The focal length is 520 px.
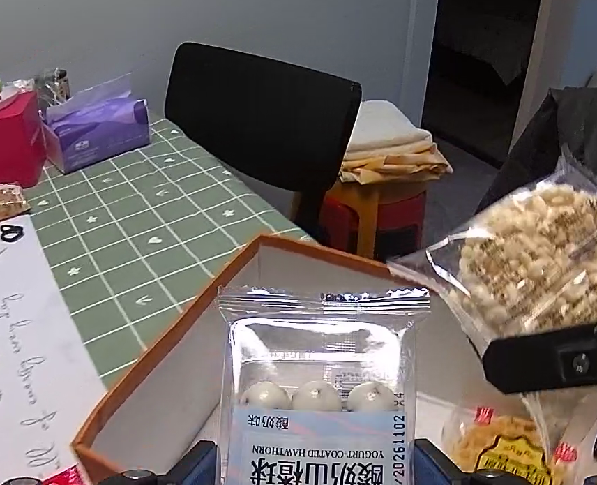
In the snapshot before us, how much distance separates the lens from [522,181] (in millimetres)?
837

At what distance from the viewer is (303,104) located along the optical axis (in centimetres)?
73.9

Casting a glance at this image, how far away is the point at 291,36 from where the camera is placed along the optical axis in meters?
1.197

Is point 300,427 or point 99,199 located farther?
point 99,199

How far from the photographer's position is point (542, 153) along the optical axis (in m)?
0.780

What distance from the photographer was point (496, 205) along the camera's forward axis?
0.177 metres

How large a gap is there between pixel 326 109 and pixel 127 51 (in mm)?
525

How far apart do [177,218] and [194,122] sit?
32.6 cm

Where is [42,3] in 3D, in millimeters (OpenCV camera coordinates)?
(-481, -472, 831)

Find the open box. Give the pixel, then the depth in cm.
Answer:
(149, 379), 29.0 cm

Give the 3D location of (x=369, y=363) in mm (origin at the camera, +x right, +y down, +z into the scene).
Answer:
(21, 36, 152)

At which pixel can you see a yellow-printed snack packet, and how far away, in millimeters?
[508, 456], 320 millimeters

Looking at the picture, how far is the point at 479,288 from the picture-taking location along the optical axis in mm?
161

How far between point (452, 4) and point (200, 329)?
10.828ft

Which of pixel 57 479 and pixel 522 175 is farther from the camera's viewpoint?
pixel 522 175

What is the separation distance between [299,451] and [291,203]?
2.423ft

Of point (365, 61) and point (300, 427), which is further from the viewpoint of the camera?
point (365, 61)

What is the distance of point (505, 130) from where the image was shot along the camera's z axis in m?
2.809

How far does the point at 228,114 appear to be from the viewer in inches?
33.08

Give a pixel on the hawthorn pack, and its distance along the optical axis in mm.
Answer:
[320,435], 138 mm

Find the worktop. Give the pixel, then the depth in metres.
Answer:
(121, 225), 0.610 metres
